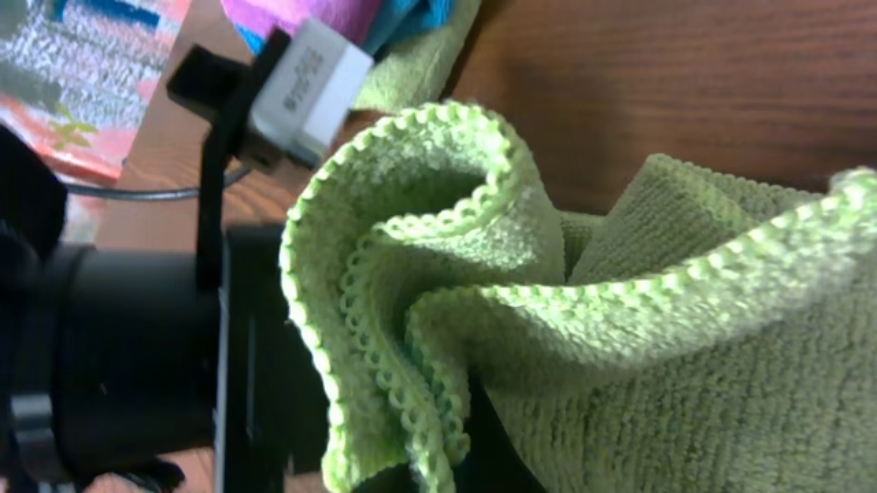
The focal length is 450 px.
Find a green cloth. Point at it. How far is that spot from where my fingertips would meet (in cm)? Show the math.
Where the fingertips would meet: pixel (433, 407), depth ≈ 9.5 cm
Green cloth: pixel (406, 80), depth ≈ 24.4 cm
Ahead = object depth - fingertip depth = 24.4 - 9.5 = 14.9 cm
Right of the fingertips ≈ -1.5 cm
Down from the fingertips ≈ -12.5 cm
Straight-line distance = sqrt(ahead^2 + right^2 + down^2) = sqrt(14.9^2 + (-1.5)^2 + (-12.5)^2) = 19.5 cm
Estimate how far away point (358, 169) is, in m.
0.08
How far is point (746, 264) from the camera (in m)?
0.08
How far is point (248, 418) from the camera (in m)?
0.09
